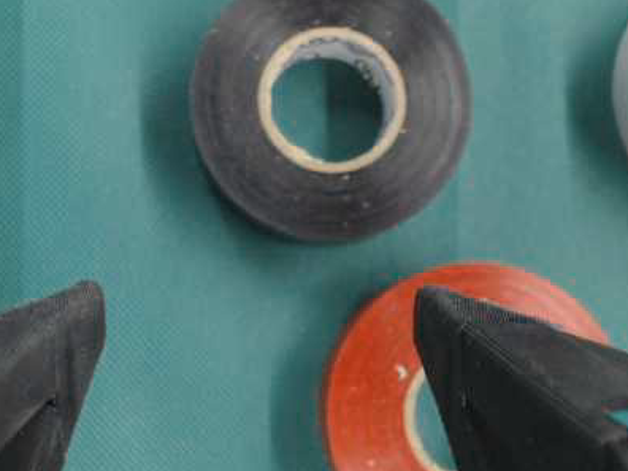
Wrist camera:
What's the distance from my viewpoint to the spot at pixel (x=487, y=390) in metres?
Answer:
That's 0.130 m.
What's the distance from my viewpoint to the spot at pixel (x=84, y=127) in metres?
Answer:
That's 0.259 m.
What's the distance from my viewpoint to the spot at pixel (x=444, y=16) in metres?
Answer:
That's 0.276 m.
